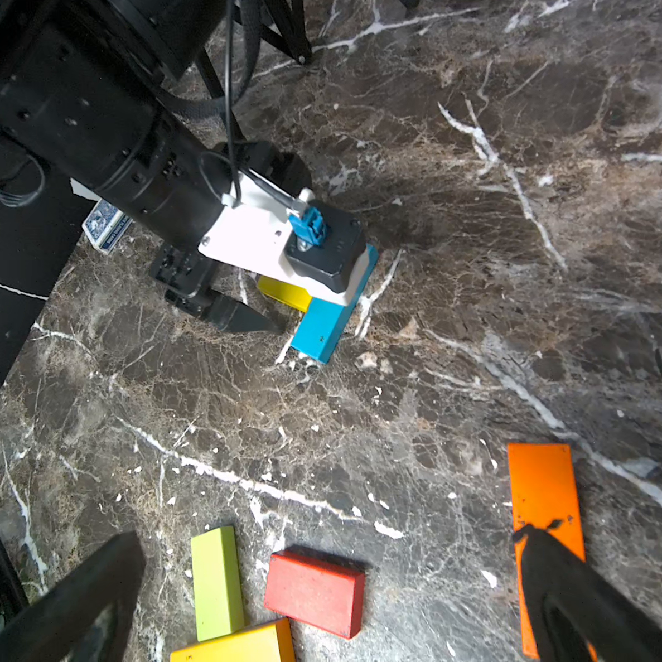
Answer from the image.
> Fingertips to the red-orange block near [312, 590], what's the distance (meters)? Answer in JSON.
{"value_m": 0.159}
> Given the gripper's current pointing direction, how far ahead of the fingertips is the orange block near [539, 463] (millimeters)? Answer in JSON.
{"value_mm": 83}
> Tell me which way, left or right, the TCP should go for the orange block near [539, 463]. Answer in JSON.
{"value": "right"}
